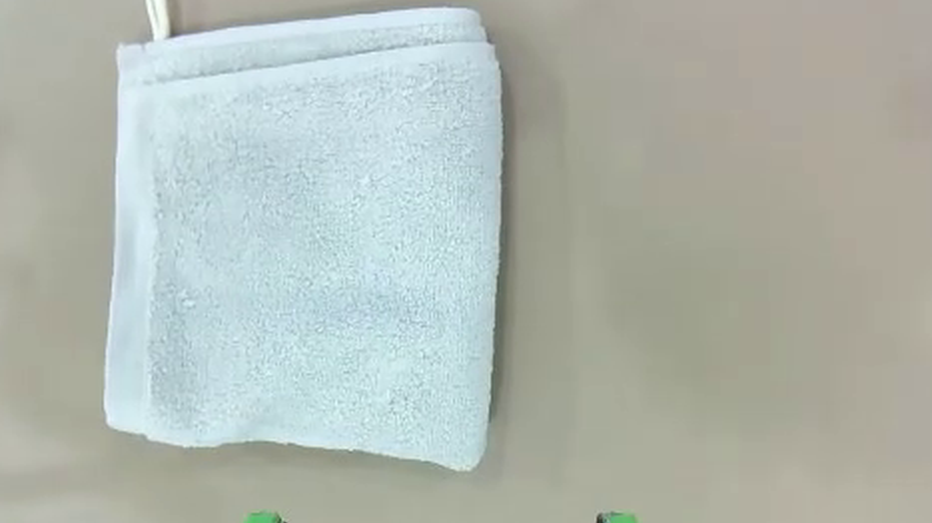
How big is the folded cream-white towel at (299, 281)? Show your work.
True span: about 19.3 cm
Edges: (287, 443), (319, 19)
Span in pixels = sqrt((319 - 287)^2 + (443 - 19)^2) = 425 px
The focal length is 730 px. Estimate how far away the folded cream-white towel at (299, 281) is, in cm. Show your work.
Depth = focal length * true span / span in pixels = 730 * 19.3 / 425 = 33.2 cm
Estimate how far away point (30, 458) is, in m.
0.390
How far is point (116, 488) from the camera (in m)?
0.379
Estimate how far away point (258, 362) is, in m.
0.335
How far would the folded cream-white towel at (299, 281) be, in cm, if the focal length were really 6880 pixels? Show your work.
Depth = focal length * true span / span in pixels = 6880 * 19.3 / 425 = 312.4 cm
